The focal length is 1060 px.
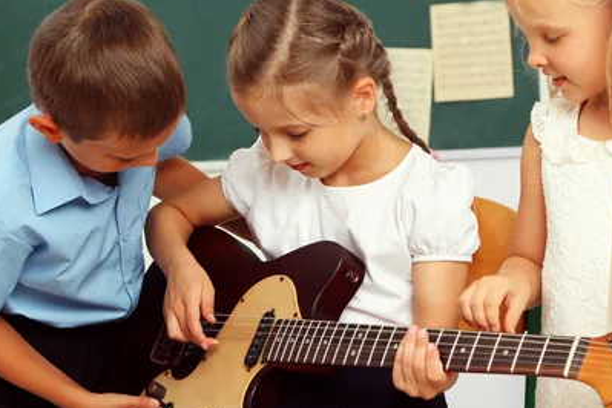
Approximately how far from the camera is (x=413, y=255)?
149 centimetres

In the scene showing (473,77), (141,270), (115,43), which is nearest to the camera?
(115,43)

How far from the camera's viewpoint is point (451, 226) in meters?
1.46

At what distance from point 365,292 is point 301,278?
11 cm

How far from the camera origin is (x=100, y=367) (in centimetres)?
162

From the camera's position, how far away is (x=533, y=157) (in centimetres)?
149

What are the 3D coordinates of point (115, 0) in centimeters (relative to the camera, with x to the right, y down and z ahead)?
(-27, -29, 148)

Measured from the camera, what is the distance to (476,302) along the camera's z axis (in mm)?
1307

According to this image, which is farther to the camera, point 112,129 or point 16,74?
point 16,74

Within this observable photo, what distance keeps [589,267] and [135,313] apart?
701 millimetres

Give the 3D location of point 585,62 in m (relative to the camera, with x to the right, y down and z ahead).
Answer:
(0.35, -0.18, 1.33)

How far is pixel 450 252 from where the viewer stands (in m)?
1.45

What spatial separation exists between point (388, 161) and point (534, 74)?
114 cm

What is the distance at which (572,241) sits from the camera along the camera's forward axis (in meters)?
1.41

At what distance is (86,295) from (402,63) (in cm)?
132

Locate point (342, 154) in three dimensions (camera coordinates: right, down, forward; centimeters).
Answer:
(5, -7, 150)

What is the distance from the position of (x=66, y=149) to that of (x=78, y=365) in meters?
0.33

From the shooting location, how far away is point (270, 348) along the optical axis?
1414mm

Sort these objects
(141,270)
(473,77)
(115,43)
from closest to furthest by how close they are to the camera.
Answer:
(115,43) < (141,270) < (473,77)

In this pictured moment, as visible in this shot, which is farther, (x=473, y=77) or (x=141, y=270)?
(x=473, y=77)

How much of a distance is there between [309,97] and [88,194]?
1.17 ft

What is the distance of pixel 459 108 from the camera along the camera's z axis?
2650 millimetres
